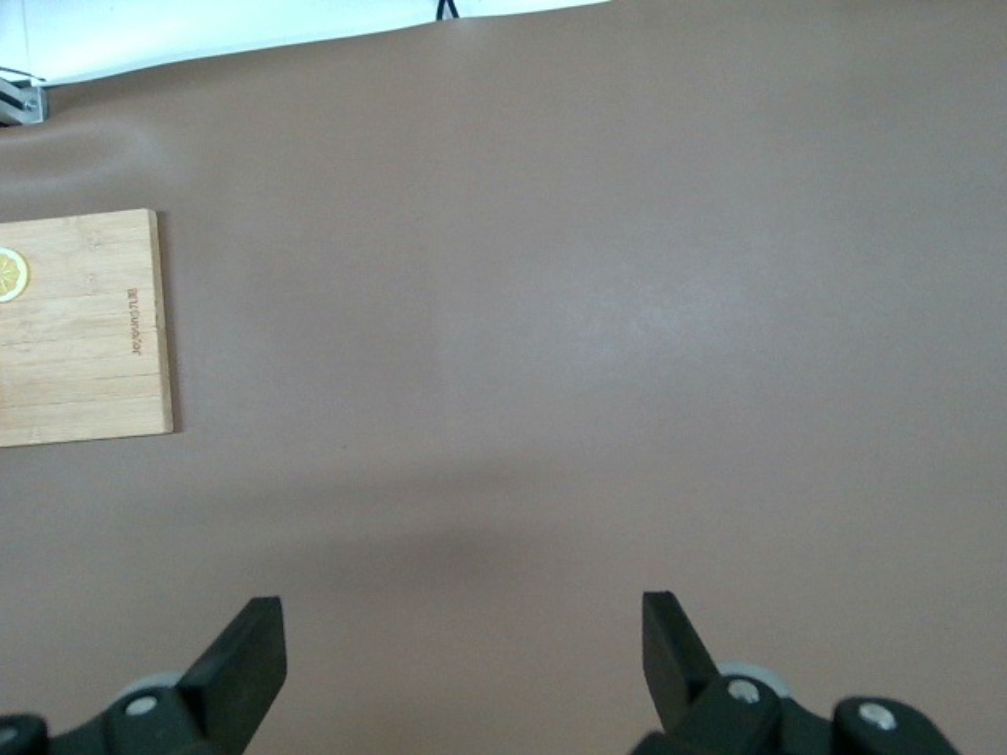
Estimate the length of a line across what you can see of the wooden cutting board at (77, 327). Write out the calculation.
Physical size: about 23.5 cm
Opposite edges: (69, 218), (86, 437)
Size in pixels = sqrt((86 - 69)^2 + (437 - 218)^2) = 220 px
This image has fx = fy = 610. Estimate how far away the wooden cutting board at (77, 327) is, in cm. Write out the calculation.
Depth = focal length * physical size / size in pixels = 610 * 23.5 / 220 = 65.2 cm
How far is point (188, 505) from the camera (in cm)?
64.9
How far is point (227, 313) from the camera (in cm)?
64.8
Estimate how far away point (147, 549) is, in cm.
65.2
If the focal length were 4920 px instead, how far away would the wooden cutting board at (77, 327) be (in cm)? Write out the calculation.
Depth = focal length * physical size / size in pixels = 4920 * 23.5 / 220 = 525.5 cm
